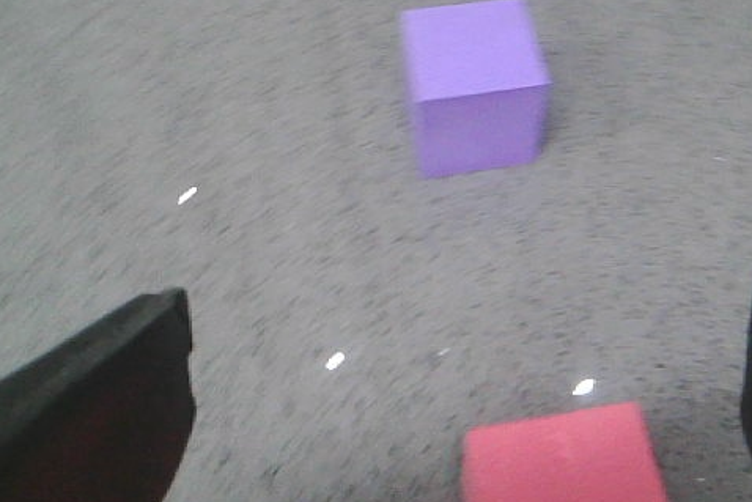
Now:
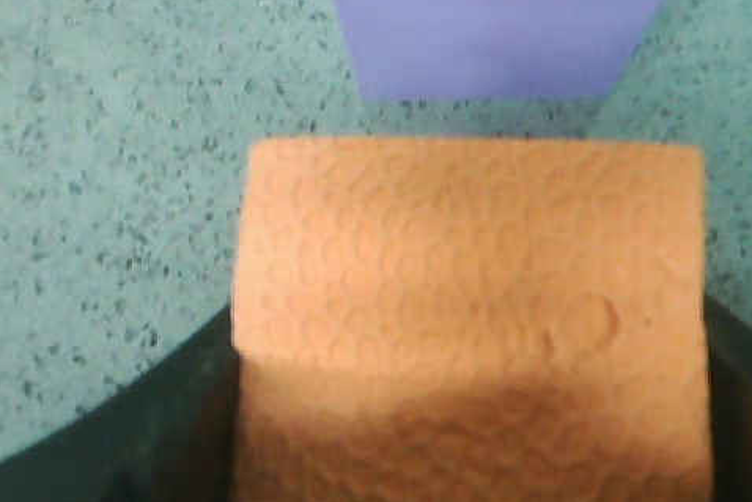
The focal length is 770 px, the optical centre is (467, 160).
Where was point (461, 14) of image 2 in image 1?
[467, 117]
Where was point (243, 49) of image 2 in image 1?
[360, 168]
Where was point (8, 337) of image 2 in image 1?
[276, 301]
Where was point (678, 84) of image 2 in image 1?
[564, 154]
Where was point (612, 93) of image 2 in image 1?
[535, 161]
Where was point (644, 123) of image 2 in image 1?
[552, 171]
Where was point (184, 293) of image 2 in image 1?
[355, 270]
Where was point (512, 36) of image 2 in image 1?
[487, 127]
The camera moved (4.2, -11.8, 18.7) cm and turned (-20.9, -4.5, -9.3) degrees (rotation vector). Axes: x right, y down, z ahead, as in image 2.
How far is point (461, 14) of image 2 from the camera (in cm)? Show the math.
Match in image 1: (467, 117)
Lens distortion: small
With the camera's turn undone = (467, 117) rotated by (20.9, 4.5, 9.3) degrees = (563, -178)
Parallax in y = -178 − 14 = -192 px
Pixels from centre = -178 − 160 = -338 px
Depth = (focal length × move down − pixels from centre × move ahead) ÷ parallax = (770 × (-11.8) − (-338) × 18.7) ÷ (-192) = (-9086 − (-6320.6)) ÷ (-192) = -2765.4 ÷ (-192) = 14.4 cm
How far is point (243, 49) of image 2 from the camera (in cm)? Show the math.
Match in image 1: (360, 168)
Lens distortion: small
With the camera's turn undone = (360, 168) rotated by (20.9, 4.5, 9.3) degrees = (440, -137)
Parallax in x = 440 − 243 = 197 px
Pixels from centre = 440 − 467 = -27 px
Depth = (focal length × move right − pixels from centre × move ahead) ÷ parallax = (770 × 4.2 − (-27) × 18.7) ÷ 197 = (3234 − (-504.9)) ÷ 197 = 3738.9 ÷ 197 = 19.0 cm
